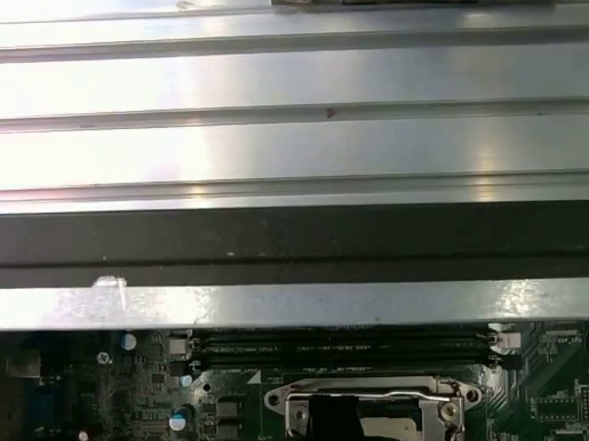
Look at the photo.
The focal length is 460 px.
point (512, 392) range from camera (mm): 207
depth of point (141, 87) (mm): 257
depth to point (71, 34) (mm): 261
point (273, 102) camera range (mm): 254
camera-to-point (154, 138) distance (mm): 257
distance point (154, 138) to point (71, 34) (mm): 76
